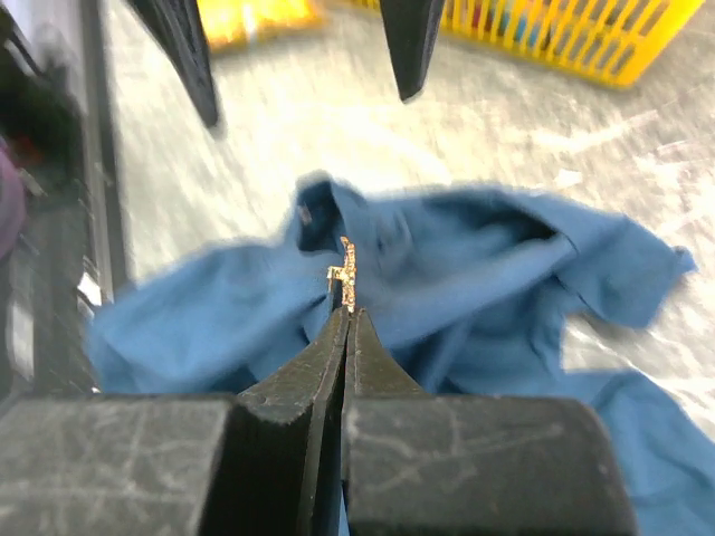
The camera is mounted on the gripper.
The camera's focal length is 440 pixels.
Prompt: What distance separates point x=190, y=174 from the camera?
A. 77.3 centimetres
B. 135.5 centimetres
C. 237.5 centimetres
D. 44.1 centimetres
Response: D

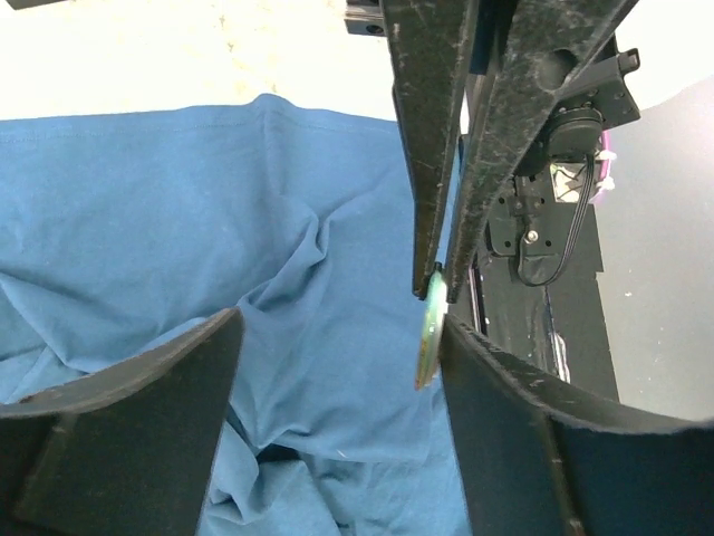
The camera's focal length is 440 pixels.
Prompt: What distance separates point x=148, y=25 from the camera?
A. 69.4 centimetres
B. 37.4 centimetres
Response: B

